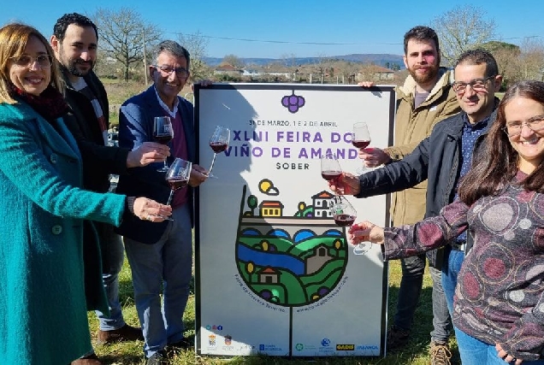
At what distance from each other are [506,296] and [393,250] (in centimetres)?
60

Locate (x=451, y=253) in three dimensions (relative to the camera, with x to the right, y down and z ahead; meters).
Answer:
(1.10, 0.43, 2.97)

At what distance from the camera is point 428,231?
2.48 m

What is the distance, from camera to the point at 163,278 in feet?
12.4

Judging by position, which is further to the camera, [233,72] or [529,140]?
[233,72]

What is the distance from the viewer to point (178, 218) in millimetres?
3607

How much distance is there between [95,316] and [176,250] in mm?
1720

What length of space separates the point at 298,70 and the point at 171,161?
30.9 metres

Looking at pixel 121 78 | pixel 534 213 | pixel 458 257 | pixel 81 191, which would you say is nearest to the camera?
pixel 534 213

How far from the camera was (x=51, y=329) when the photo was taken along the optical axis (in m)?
2.56

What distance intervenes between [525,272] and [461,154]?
3.44 ft

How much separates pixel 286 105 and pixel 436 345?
2.21 metres

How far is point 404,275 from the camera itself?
410 cm

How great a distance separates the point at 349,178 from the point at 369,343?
4.92 ft

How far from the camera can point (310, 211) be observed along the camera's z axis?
3.66 m

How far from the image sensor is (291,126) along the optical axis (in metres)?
3.55

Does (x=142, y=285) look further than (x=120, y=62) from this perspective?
No

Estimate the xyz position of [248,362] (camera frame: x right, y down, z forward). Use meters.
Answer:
(-0.19, 1.42, 3.82)

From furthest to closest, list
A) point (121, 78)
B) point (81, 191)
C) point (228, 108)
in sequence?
point (121, 78)
point (228, 108)
point (81, 191)

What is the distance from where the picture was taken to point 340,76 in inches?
1334

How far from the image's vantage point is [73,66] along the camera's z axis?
11.7ft

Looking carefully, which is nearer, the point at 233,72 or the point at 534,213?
the point at 534,213

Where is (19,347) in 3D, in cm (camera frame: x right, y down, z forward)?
(-128, 84, 246)
